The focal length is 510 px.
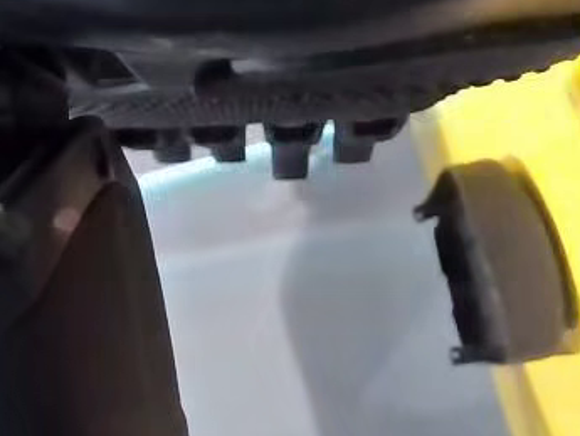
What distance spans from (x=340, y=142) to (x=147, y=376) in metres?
0.061

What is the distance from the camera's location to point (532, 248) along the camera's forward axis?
0.961ft

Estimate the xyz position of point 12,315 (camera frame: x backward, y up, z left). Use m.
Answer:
(-0.047, -0.010, 0.028)

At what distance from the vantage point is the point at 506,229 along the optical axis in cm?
29.4

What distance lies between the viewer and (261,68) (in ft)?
0.233

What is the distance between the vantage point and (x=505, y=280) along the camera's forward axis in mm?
293

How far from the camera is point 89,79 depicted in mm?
69

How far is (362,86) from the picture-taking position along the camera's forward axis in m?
0.076

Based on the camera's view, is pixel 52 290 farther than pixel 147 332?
No

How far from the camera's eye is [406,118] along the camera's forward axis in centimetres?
9.4

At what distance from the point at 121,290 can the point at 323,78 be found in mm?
41

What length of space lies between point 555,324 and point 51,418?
29.2cm

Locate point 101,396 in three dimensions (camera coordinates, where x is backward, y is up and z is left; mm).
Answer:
(-59, -22, 23)

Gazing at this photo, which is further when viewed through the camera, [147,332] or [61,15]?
[147,332]

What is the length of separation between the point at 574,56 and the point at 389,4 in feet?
0.109

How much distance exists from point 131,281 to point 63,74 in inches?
1.20

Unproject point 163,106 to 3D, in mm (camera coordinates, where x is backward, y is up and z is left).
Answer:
(-79, 18, 20)

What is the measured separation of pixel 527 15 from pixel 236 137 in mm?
55

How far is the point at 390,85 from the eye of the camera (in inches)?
3.03

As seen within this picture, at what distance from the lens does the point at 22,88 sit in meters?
0.059
